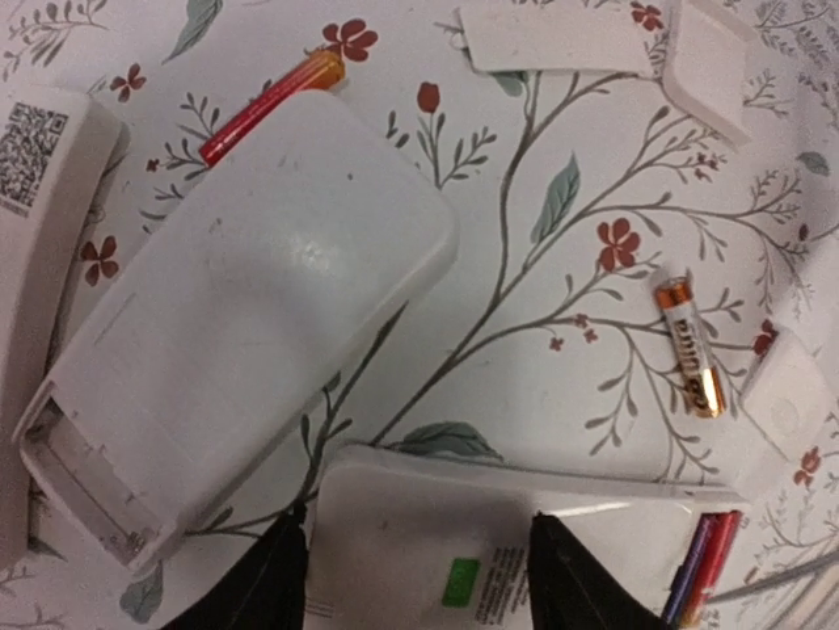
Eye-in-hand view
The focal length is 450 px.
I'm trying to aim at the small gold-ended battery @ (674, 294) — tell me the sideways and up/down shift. Move the gripper 2.8 inches right and 1.7 inches up.
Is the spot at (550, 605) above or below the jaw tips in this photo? The spot at (550, 605) appears below the jaw tips in the photo.
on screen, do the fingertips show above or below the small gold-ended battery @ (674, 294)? The fingertips appear below the small gold-ended battery @ (674, 294) in the picture.
